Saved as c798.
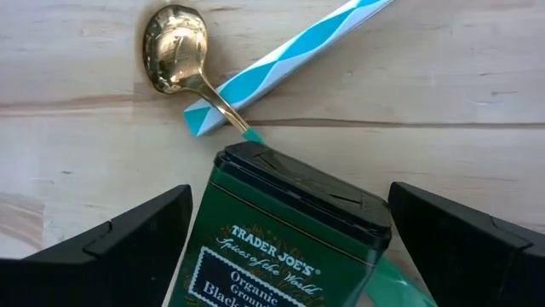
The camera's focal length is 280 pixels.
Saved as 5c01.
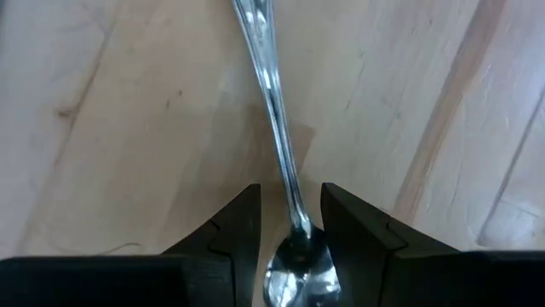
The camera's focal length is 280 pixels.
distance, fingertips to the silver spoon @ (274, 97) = 0.04 m
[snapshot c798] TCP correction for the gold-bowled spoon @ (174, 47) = left by 0.05 m / up by 0.06 m
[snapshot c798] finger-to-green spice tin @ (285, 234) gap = 0.03 m
